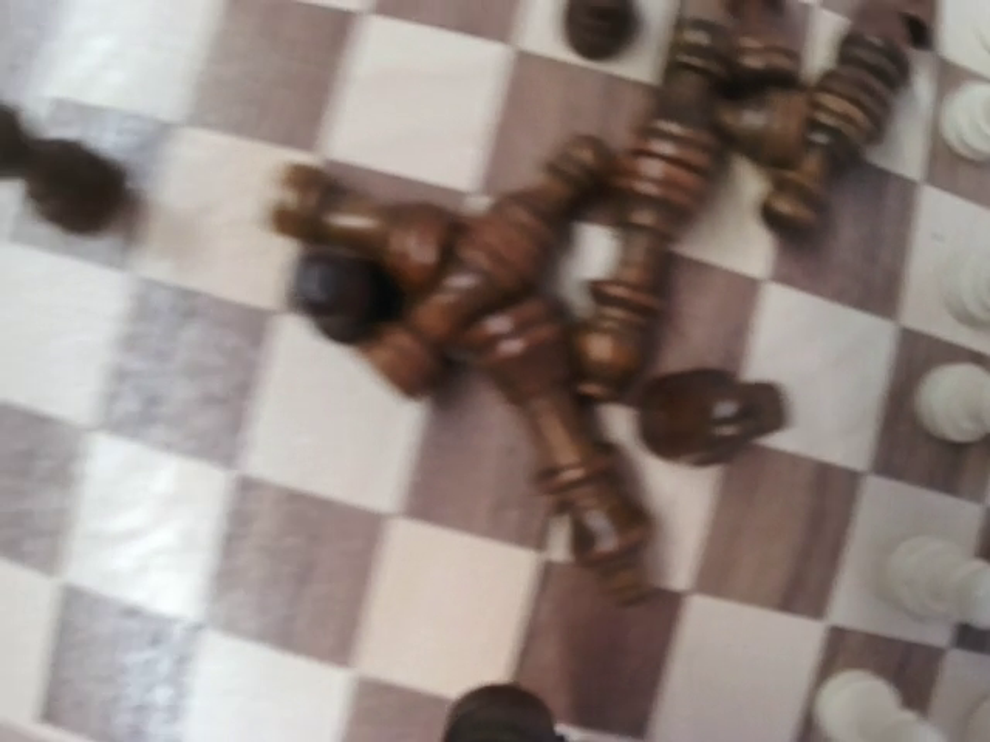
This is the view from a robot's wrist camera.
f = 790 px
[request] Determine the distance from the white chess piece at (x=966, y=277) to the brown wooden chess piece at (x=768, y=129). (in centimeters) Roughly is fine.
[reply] 5 centimeters
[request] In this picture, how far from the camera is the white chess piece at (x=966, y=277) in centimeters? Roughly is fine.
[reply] 14 centimeters
